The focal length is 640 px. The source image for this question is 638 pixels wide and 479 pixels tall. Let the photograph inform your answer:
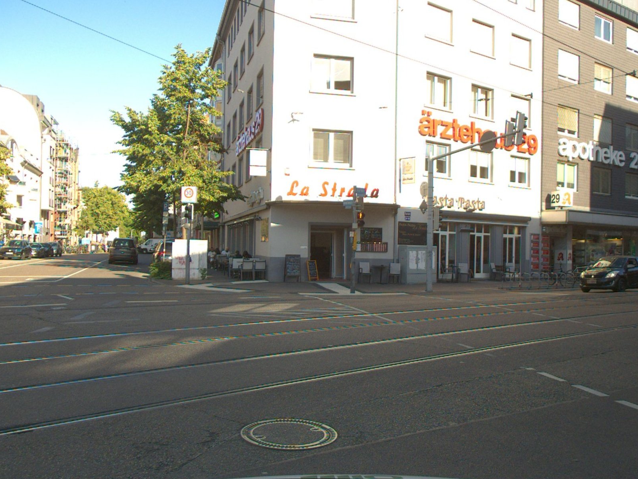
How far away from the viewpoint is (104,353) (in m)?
8.68

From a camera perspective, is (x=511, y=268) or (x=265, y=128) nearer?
(x=265, y=128)

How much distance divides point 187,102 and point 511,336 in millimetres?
23079

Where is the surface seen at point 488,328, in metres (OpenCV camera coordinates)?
(3.24, 1.63, 12.36)

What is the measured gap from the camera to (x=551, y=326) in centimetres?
1280

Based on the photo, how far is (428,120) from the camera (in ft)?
98.3

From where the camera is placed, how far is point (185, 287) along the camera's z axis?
79.7ft

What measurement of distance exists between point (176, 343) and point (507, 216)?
2691 centimetres

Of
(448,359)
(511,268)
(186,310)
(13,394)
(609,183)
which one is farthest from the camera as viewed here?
(609,183)

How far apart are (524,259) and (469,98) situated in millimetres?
9013

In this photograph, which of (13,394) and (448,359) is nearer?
(13,394)

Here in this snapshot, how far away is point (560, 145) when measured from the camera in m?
36.8

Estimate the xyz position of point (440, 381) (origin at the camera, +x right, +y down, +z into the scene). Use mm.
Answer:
(1376, 1529, 7320)

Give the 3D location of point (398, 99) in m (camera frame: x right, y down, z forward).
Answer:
(3.57, -5.98, 28.80)

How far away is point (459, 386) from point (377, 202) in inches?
848

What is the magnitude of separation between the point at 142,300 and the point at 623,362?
12138 mm

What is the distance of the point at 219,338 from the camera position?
1022 cm

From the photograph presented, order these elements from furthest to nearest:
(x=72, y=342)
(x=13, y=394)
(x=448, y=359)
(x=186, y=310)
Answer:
(x=186, y=310)
(x=72, y=342)
(x=448, y=359)
(x=13, y=394)

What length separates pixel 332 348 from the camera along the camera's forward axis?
31.5 ft

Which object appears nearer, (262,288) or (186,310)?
(186,310)

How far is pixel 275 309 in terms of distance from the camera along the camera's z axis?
15.1 metres

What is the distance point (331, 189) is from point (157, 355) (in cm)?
2000

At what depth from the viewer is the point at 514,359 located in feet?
29.2
